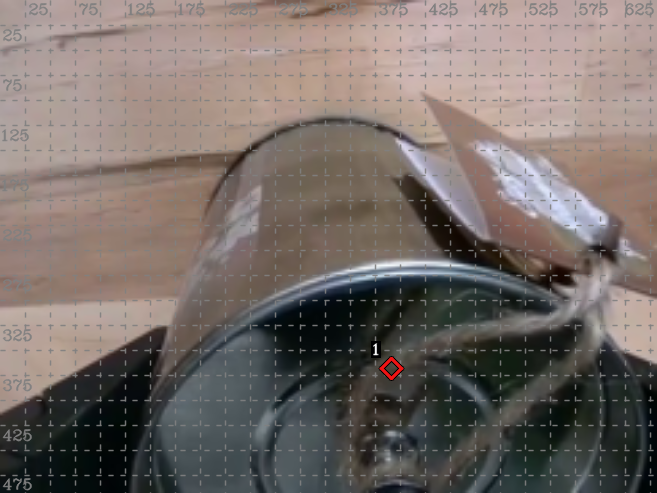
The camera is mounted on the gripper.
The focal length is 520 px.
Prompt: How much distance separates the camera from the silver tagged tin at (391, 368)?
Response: 7.0 cm.

